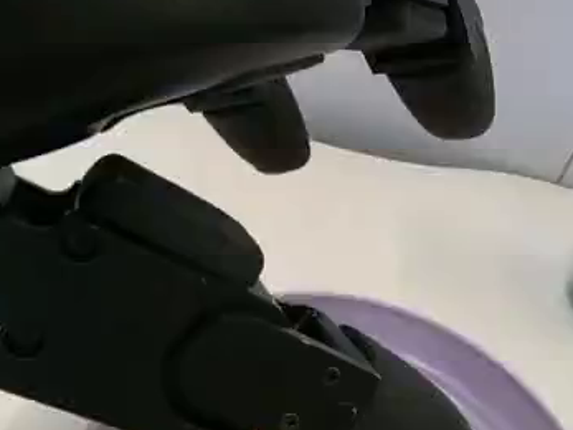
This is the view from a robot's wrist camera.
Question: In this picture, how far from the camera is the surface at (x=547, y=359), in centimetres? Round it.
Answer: Approx. 35 cm

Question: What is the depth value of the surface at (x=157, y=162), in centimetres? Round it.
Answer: Approx. 41 cm

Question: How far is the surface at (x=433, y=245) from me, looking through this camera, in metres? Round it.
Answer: Approx. 0.41 m

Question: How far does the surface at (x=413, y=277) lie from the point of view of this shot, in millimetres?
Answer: Approx. 379 mm

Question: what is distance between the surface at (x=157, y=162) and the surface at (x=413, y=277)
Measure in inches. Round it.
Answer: Approx. 7 in

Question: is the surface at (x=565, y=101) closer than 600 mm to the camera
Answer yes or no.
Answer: Yes

